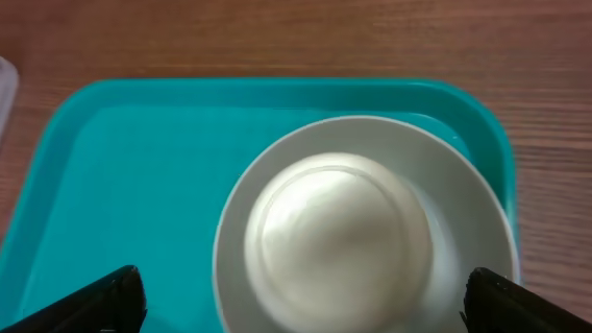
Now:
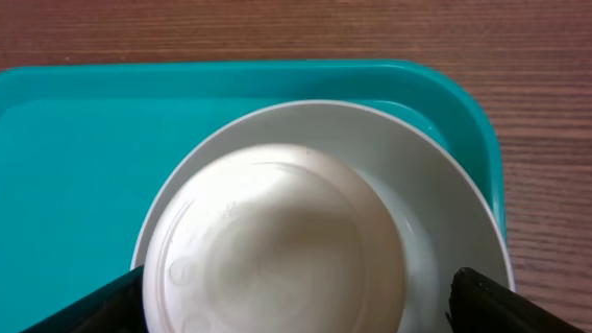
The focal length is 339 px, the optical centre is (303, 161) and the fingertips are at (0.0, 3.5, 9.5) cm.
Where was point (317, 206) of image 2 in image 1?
[371, 205]
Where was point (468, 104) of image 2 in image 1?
[488, 118]
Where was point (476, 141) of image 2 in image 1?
[494, 151]
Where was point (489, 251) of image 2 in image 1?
[500, 247]
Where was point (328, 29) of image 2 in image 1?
[366, 49]
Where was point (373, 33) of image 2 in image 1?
[406, 54]
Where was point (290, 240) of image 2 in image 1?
[350, 231]
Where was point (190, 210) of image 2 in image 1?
[275, 203]
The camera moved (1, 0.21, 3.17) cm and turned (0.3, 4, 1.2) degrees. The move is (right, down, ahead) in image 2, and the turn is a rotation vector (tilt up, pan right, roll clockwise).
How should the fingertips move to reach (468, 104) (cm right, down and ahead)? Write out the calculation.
Match in image 1: (488, 118)
Lens distortion: small
Without the rotation = (488, 118) rotated by (-0.3, -4, -1.2) degrees = (457, 118)
Shift in y = 118 − 104 = 14 px
Pixels from centre = 118 − 161 = -43 px
Depth = (focal length × move down − pixels from centre × move ahead) / shift = (339 × 0.21 − (-43) × 3.17) / 14 = (71.19 − (-136.31)) / 14 = 207.5 / 14 = 14.8 cm
Right of the camera = (x − centre x) × depth / focal length = (468 − 303) × 14.8 / 339 = 7.2 cm
Down from the camera = (y − centre y) × depth / focal length = (104 − 161) × 14.8 / 339 = -2.5 cm
From the fingertips = (right, down, depth) − fingertips = (7.2, -2.5, 14.8) − (0.0, 3.5, 9.5) = (7.2, -6.0, 5.3) cm
Between the fingers? no
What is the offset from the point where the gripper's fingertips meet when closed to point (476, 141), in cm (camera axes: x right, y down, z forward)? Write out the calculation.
Match in image 1: (494, 151)
Lens distortion: small
Without the rotation = (494, 151) rotated by (-0.3, -4, -1.2) degrees = (464, 149)
Shift in x = 464 − 476 = -12 px
Pixels from centre = 464 − 303 = 161 px
Depth = (focal length × move right − pixels from centre × move ahead) / shift = (339 × 1 − 161 × 3.17) / (-12) = (339 − 510.37) / (-12) = -171.37 / (-12) = 14.3 cm
Right of the camera = (x − centre x) × depth / focal length = (476 − 303) × 14.3 / 339 = 7.3 cm
Down from the camera = (y − centre y) × depth / focal length = (141 − 161) × 14.3 / 339 = -0.8 cm
From the fingertips = (right, down, depth) − fingertips = (7.3, -0.8, 14.3) − (0.0, 3.5, 9.5) = (7.3, -4.3, 4.8) cm
Between the fingers? no
